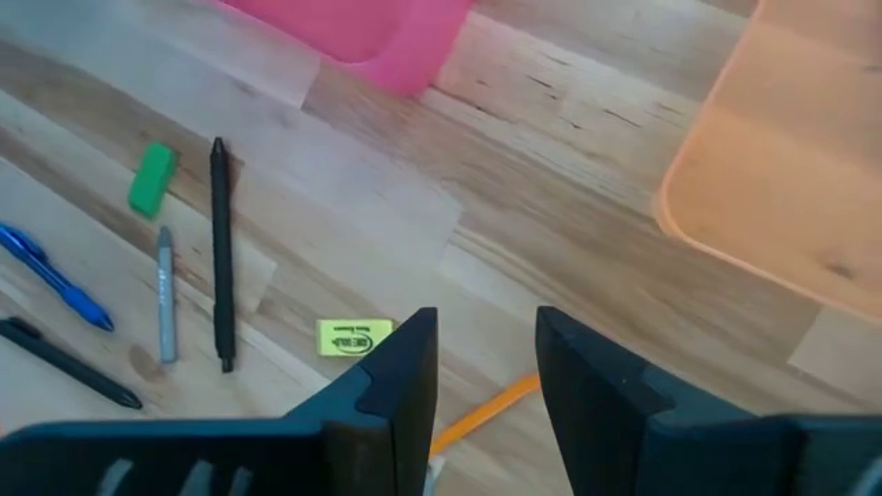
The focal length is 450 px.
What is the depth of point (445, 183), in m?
0.247
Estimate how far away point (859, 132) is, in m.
0.199
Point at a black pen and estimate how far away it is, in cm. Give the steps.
Pixel: (225, 305)
Opposite edges: (220, 138), (225, 372)
Apparent size = sqrt((225 - 220)^2 + (372 - 138)^2) = 234 px
Actual size: about 14.6 cm
Depth = focal length * actual size / apparent size = 450 * 14.6 / 234 = 28.1 cm
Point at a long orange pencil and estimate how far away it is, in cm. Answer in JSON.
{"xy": [525, 386], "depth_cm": 23.3}
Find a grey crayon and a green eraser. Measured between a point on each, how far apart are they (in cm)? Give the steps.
Grey crayon: at (167, 256), depth: about 28.8 cm
Green eraser: at (155, 174), depth: about 28.9 cm
Offset across the image: about 5.5 cm
Depth offset = 28.9 - 28.8 = 0.1 cm
Distance = sqrt(offset across the image^2 + depth offset^2) = sqrt(5.5^2 + 0.1^2) = 5.5 cm
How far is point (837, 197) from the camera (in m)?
0.202
